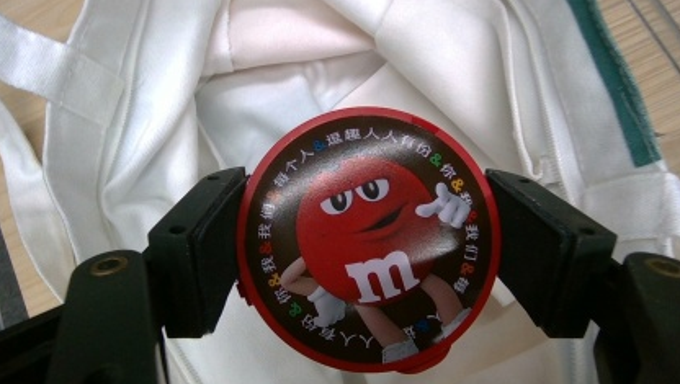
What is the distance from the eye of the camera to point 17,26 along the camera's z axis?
0.134 metres

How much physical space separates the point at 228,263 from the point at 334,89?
177mm

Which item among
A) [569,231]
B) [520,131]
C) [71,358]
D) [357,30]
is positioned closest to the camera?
[71,358]

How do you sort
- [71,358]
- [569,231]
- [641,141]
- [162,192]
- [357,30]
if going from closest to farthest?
1. [71,358]
2. [569,231]
3. [641,141]
4. [162,192]
5. [357,30]

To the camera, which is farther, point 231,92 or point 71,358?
point 231,92

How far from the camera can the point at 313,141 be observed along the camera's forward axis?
0.262 feet

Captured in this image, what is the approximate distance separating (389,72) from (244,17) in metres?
0.094

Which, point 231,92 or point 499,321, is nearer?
point 499,321

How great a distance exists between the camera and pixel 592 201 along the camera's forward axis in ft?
0.440

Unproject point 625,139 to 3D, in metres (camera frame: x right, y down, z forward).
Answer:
(0.103, -0.019, 0.127)

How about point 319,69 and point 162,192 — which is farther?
point 319,69

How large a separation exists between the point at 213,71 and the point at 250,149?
52 millimetres

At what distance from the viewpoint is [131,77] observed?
0.174 m

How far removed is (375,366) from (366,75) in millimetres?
194

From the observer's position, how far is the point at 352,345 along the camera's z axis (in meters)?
0.074

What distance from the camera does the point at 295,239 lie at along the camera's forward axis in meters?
0.078

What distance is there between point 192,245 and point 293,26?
185mm

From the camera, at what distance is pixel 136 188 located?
180 mm

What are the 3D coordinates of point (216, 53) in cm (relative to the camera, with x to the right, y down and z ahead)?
(-7.2, -8.1, 20.7)

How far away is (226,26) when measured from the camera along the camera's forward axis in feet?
0.683

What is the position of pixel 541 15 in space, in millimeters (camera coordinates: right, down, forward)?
(92, -81, 160)

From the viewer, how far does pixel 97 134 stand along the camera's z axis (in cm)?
16.2

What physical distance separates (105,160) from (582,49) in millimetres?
216
